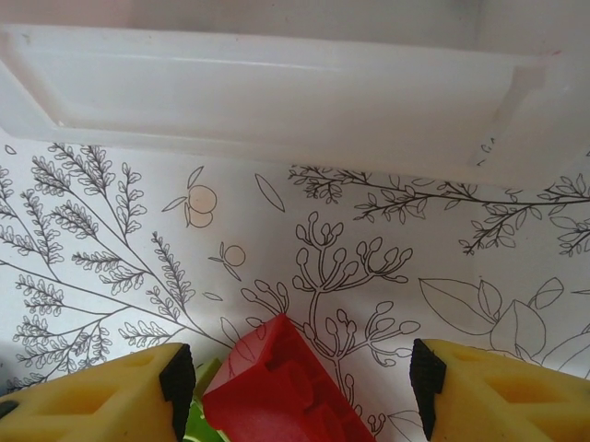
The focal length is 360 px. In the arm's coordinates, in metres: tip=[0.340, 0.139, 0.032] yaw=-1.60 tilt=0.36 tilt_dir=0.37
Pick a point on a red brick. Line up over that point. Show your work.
Red brick: pixel (277, 391)
Going straight down, the gripper lands at: (303, 353)
Offset right in the image ≈ -0.005 m
Offset up in the image ≈ -0.004 m
Image right, in the arm's axes = (cos(yaw), sin(yaw)) = (cos(-1.60), sin(-1.60)) = (-0.029, -1.000)
Image up, in the arm's axes = (-sin(yaw), cos(yaw)) = (1.000, -0.029)
Move = offset right × image right + offset up × image up = -0.005 × (-0.029, -1.000) + (-0.004) × (1.000, -0.029) = (-0.004, 0.005) m
Goal = tip + move = (0.340, 0.139) + (-0.004, 0.005) = (0.336, 0.144) m
Distance to move = √((-0.004)² + 0.005²) = 0.006 m
Already lined up (within 0.02 m)? 0.006 < 0.02, so yes
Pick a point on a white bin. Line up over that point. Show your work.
White bin: pixel (277, 92)
Going straight down, the gripper lands at: (303, 353)
Offset right in the image ≈ -0.001 m
Offset up in the image ≈ 0.062 m
Image right, in the arm's axes = (cos(yaw), sin(yaw)) = (cos(-1.60), sin(-1.60)) = (-0.029, -1.000)
Image up, in the arm's axes = (-sin(yaw), cos(yaw)) = (1.000, -0.029)
Move = offset right × image right + offset up × image up = -0.001 × (-0.029, -1.000) + 0.062 × (1.000, -0.029) = (0.062, -0.001) m
Goal = tip + move = (0.340, 0.139) + (0.062, -0.001) = (0.402, 0.138) m
Distance to move = √(0.062² + (-0.001)²) = 0.062 m
Already lined up (within 0.02 m)? 0.062 ≥ 0.02, so no
